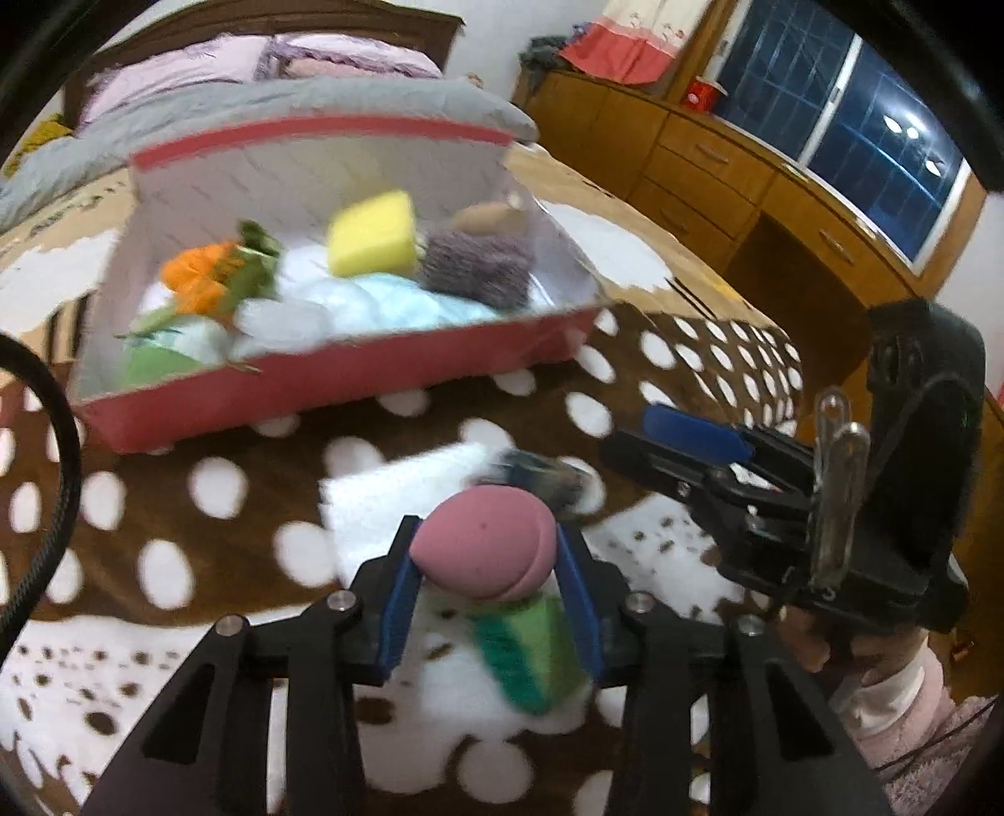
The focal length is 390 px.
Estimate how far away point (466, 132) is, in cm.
21.2
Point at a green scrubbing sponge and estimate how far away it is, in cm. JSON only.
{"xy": [534, 653], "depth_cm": 10.9}
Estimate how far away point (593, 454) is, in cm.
19.9
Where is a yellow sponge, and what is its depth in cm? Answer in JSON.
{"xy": [374, 233], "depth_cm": 20.6}
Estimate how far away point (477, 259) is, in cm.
18.9
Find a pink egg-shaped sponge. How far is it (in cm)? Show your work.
Location: (484, 543)
Edge pixels: (427, 516), (551, 569)
Size in pixels = sqrt((551 - 427)**2 + (569 - 516)**2) = 135 px
Real size ~ 3.8 cm
Distance from the camera = focal length * real size / size in pixels = 390 * 3.8 / 135 = 11.0 cm
